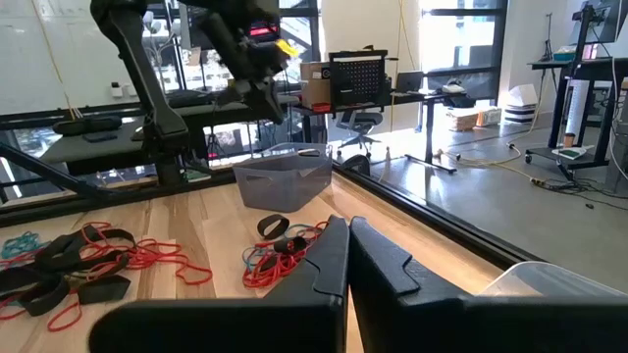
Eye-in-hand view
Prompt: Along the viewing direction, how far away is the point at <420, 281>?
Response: About 2.5 in

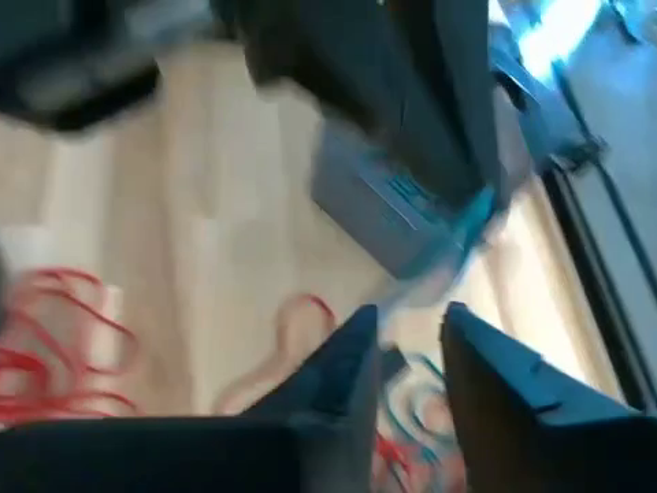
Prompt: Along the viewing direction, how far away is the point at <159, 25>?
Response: About 4.1 in

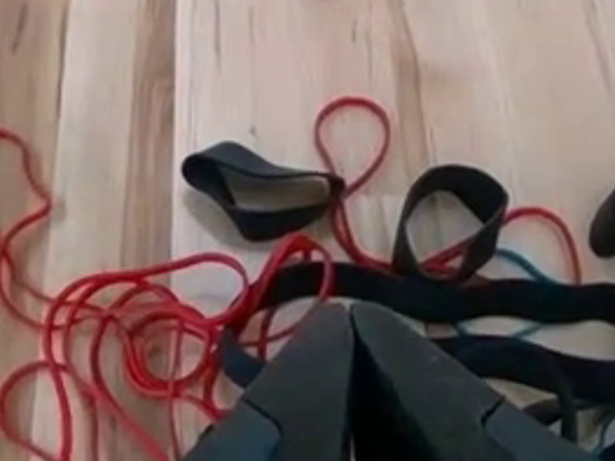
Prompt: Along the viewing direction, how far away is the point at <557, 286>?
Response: About 10.5 in

